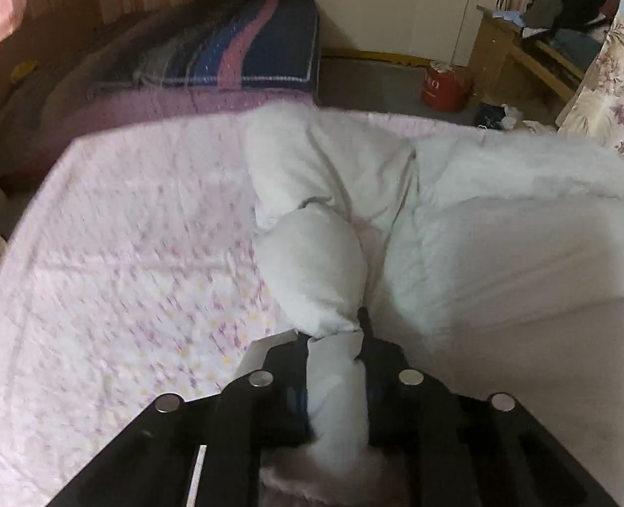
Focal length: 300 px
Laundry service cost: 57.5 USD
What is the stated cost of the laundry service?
The stated cost of the laundry service is 57.5 USD.

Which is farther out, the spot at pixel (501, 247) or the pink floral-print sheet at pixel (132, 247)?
The pink floral-print sheet

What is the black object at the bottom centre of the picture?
A robotic gripper

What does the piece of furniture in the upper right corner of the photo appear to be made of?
Wood

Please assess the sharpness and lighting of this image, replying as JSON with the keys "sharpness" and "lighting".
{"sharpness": "somewhat soft", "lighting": "dim and uneven indoor light"}

